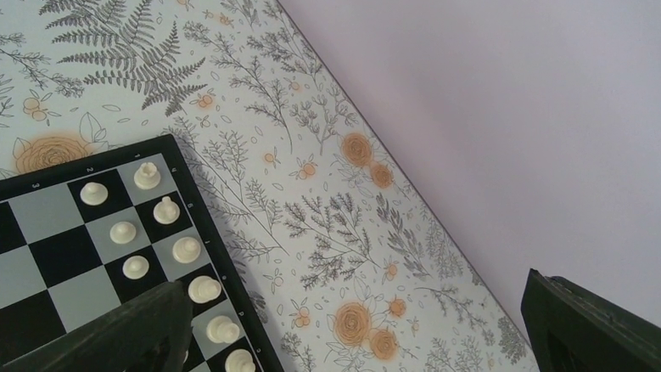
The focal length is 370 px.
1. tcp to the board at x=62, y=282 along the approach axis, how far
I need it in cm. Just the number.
10.6
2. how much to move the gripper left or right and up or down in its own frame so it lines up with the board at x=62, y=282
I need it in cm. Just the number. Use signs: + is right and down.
-19.9, 9.6
